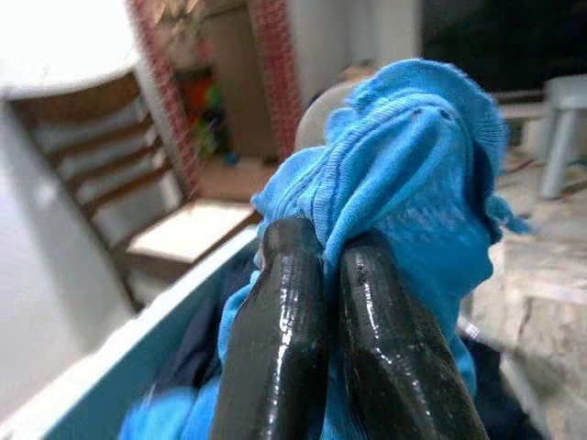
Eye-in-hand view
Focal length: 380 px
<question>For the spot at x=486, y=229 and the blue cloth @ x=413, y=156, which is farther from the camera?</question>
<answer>the spot at x=486, y=229</answer>
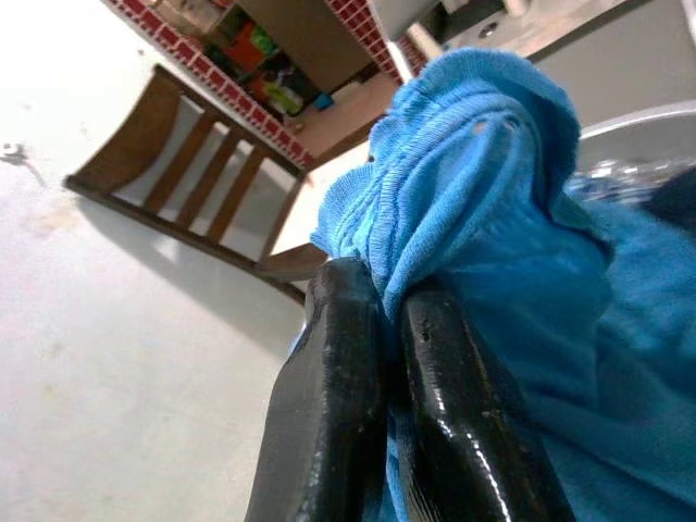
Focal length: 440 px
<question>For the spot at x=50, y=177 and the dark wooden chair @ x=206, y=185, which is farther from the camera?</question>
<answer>the dark wooden chair @ x=206, y=185</answer>
